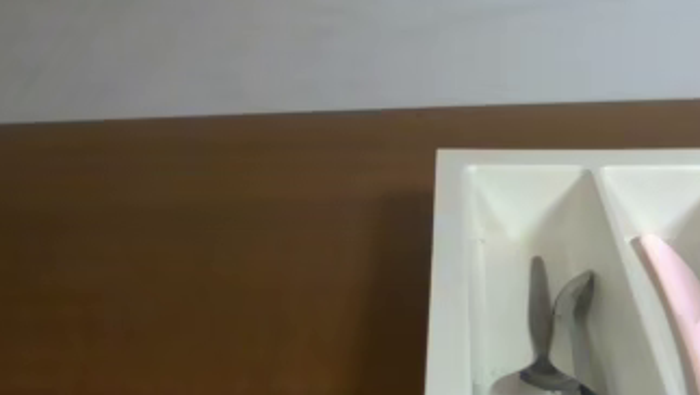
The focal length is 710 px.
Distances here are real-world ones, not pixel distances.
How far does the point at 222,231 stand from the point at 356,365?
16.0 centimetres

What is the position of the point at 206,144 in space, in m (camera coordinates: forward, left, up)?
(0.589, 0.117, 0.043)

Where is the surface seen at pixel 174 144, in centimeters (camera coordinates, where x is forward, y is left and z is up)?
(59.4, 14.5, 4.4)

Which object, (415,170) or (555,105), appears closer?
(415,170)

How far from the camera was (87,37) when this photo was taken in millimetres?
607

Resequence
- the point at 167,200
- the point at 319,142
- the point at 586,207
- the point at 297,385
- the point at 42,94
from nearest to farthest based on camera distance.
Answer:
the point at 297,385 < the point at 586,207 < the point at 167,200 < the point at 319,142 < the point at 42,94

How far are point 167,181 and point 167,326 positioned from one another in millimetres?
173

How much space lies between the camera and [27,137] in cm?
62.9

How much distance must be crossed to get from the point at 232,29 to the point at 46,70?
17.1cm

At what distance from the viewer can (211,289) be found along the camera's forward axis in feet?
1.364

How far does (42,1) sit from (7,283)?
0.269 meters

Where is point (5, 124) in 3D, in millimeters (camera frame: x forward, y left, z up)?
(655, 312, 65)

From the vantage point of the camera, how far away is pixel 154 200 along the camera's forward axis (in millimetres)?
512

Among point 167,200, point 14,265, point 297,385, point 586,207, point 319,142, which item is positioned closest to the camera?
point 297,385

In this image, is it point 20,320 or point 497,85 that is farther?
point 497,85

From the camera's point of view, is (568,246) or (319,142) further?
(319,142)

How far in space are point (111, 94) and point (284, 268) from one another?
0.295 meters

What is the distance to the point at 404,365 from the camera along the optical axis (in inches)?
13.71

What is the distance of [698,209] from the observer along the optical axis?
0.399 metres

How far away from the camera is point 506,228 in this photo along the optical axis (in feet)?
1.378

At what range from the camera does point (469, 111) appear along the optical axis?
0.605 metres

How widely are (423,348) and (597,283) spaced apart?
97mm

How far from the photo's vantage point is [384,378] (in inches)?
13.46
